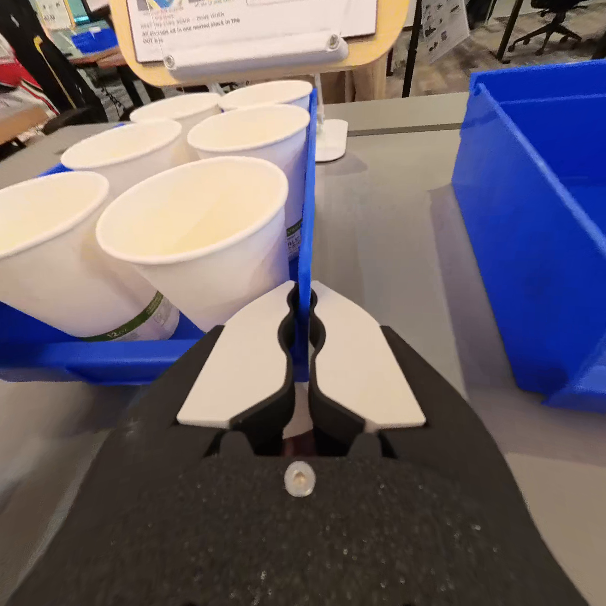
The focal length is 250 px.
**Question:** Please identify which of the spot at pixel (547, 484) and the spot at pixel (412, 140) is nearest the camera.
**Answer:** the spot at pixel (547, 484)

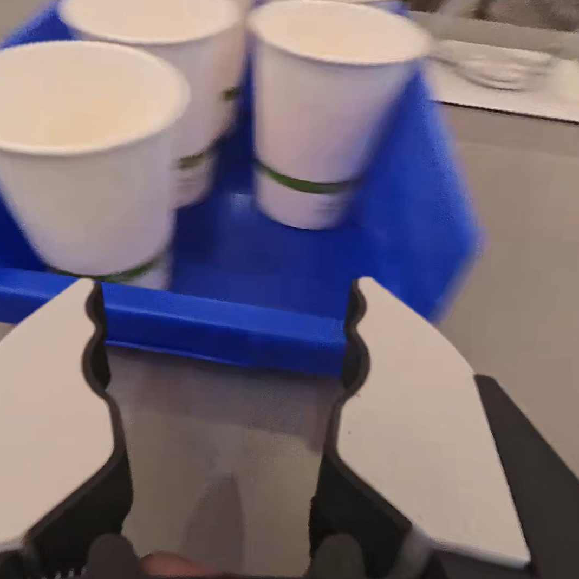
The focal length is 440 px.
**Question:** Please identify which of the spot at pixel (307, 234) and the spot at pixel (242, 104) is nearest the camera.
**Answer:** the spot at pixel (307, 234)

